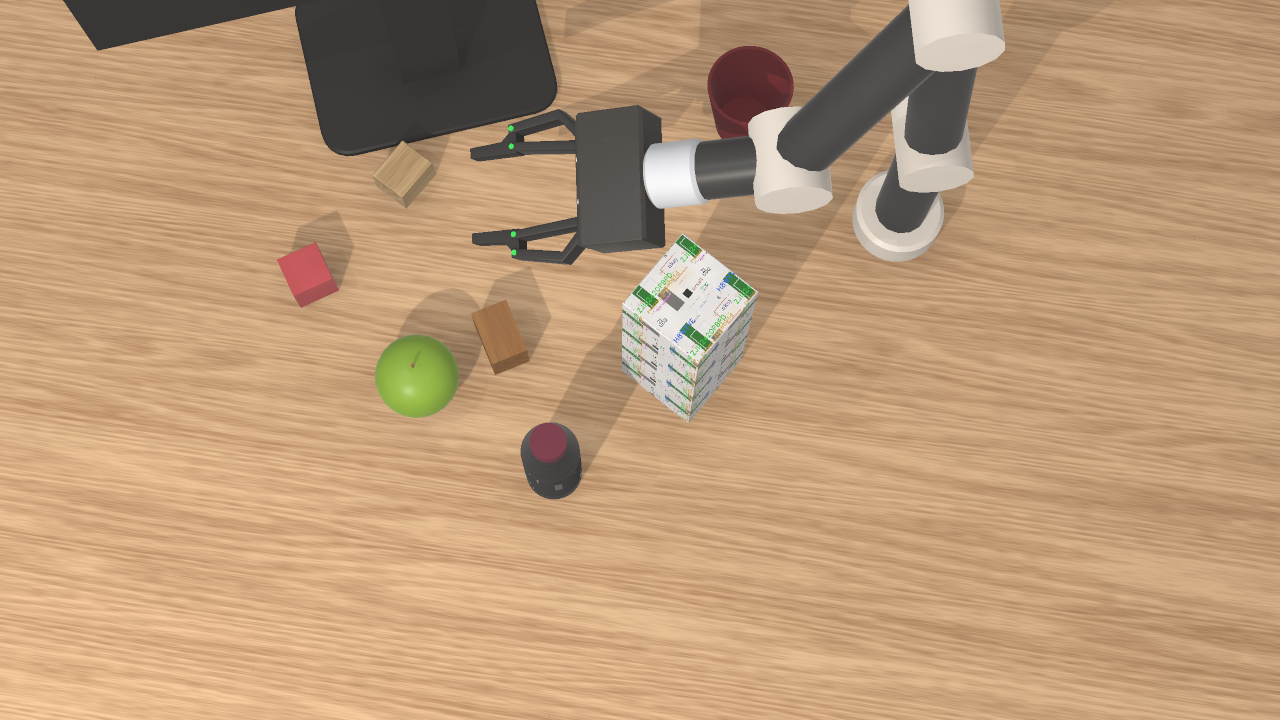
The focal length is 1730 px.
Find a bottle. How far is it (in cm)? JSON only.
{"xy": [551, 460], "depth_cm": 138.5}
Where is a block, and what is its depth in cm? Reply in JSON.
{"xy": [404, 174], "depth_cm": 154.3}
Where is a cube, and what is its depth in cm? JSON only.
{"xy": [307, 275], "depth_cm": 151.2}
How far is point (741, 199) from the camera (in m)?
1.573
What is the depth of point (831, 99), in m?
1.239
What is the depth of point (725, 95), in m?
1.579
